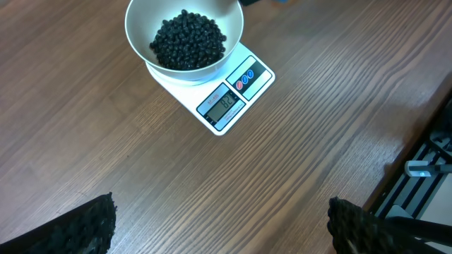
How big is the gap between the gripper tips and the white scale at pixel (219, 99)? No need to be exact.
Approx. 297 mm.
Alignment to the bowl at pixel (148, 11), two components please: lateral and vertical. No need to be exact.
Left 121 mm; up 79 mm.
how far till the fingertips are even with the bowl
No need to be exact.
Approx. 324 mm.
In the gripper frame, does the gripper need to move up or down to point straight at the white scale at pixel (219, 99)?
Down.
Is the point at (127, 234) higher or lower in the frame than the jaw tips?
Lower.
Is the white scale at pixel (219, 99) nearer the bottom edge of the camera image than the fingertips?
No.
